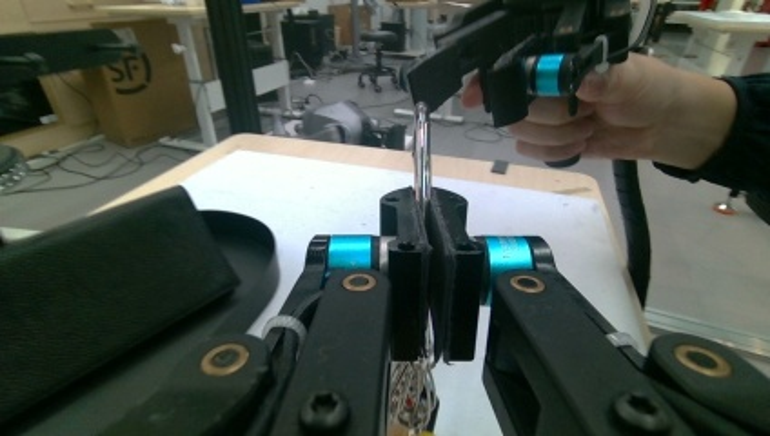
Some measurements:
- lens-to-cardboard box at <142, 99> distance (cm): 215.6
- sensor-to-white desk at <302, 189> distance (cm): 48.3
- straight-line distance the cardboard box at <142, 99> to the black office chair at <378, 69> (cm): 185.7
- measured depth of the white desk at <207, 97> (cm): 197.1
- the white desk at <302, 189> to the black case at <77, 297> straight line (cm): 26.4
